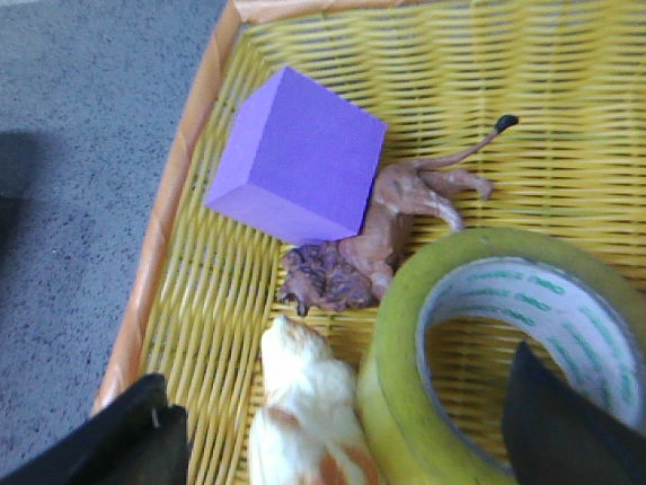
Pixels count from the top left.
<question>Laying a cloth over one half of the frame, right or left, which half leaves the tape uncovered?</question>
<answer>left</answer>
<question>Is the tape lost if only the left half of the frame is kept?</question>
<answer>yes</answer>
